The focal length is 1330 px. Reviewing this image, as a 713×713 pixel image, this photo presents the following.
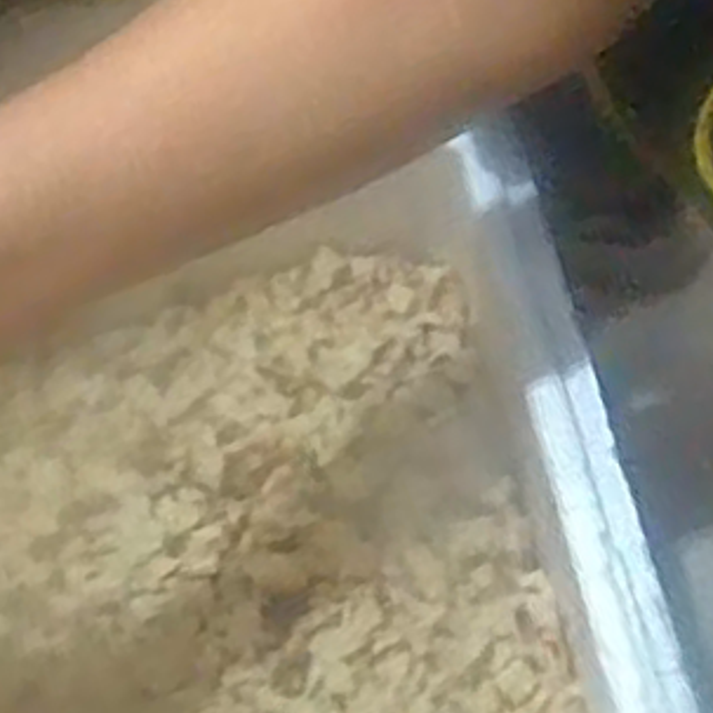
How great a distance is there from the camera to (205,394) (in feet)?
2.290

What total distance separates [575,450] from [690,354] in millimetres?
361

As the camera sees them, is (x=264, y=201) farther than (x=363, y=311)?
No

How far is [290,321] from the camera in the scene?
2.299 ft

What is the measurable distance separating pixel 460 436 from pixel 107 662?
0.196 meters

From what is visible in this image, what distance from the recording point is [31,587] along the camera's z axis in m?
0.645

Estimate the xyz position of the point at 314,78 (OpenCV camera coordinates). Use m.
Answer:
(-0.012, -0.082, 0.385)

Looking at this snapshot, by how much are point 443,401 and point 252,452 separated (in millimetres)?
97

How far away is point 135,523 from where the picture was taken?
663 mm

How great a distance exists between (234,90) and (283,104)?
15 millimetres

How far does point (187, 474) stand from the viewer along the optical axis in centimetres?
66.3

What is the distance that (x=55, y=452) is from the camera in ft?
2.269

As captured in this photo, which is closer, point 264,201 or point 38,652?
point 264,201

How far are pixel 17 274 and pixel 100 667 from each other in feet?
1.016

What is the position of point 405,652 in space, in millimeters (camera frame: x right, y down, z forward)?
(23, 133, 614)

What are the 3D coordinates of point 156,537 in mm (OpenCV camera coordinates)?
(-96, 87, 656)

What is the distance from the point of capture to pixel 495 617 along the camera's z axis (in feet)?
2.002

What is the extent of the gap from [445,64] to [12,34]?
690mm

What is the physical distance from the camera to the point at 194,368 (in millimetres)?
708

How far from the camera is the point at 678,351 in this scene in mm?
896
